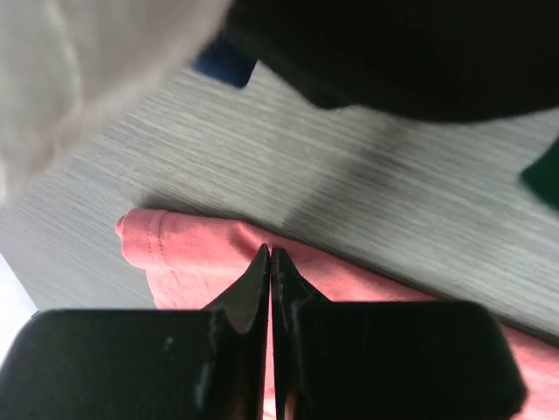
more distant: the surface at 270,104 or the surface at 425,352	the surface at 270,104
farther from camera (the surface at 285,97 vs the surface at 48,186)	the surface at 48,186
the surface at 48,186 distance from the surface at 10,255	20.3 cm
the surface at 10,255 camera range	36.7 cm
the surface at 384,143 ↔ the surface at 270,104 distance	4.0 cm
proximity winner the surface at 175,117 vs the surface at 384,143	the surface at 384,143
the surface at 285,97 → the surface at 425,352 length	9.6 cm
